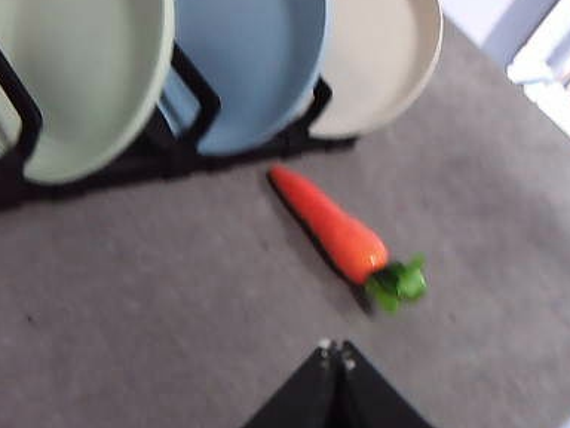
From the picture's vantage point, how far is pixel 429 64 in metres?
0.63

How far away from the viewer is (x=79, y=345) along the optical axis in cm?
42.5

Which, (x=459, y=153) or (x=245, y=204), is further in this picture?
(x=459, y=153)

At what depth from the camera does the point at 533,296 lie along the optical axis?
2.201 feet

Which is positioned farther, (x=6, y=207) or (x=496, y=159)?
(x=496, y=159)

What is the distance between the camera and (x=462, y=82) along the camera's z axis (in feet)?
3.13

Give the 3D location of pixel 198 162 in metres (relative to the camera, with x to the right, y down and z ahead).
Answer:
(-0.071, -0.042, 0.565)

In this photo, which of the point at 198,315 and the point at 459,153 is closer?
the point at 198,315

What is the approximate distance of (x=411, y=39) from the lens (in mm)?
650

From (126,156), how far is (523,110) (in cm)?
65.8

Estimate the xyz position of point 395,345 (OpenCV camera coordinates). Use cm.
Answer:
(9.0, 10.7, 54.1)

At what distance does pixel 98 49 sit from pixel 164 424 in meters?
0.25

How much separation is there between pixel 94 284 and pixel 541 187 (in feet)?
1.95

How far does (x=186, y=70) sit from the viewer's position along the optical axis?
547 mm

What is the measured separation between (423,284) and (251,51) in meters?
0.24

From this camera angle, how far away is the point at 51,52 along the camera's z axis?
48.9cm

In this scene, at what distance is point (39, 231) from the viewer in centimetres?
47.4

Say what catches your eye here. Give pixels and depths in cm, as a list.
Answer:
- rack (189, 144): 54.9 cm
